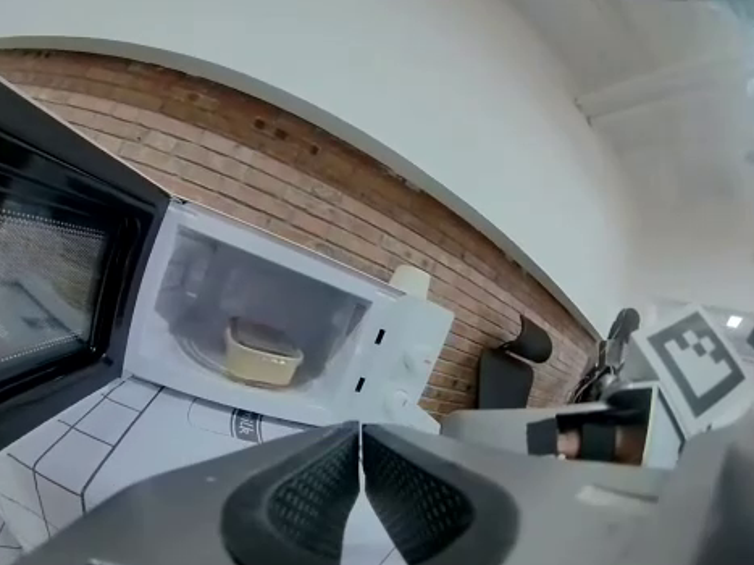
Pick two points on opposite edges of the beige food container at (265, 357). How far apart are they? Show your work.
Actual size ≈ 10.7 cm
Edges: (225, 344), (297, 366)
Size in the image = sqrt((297 - 225)^2 + (366 - 344)^2) = 75 px
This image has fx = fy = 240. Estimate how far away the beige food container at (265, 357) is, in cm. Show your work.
Distance from the camera = focal length * actual size / size in the image = 240 * 10.7 / 75 = 34.2 cm
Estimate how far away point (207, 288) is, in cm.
50.1
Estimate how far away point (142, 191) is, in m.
0.180
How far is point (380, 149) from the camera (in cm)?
66.8
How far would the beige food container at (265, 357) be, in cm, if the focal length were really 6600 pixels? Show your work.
Distance from the camera = focal length * actual size / size in the image = 6600 * 10.7 / 75 = 941.6 cm
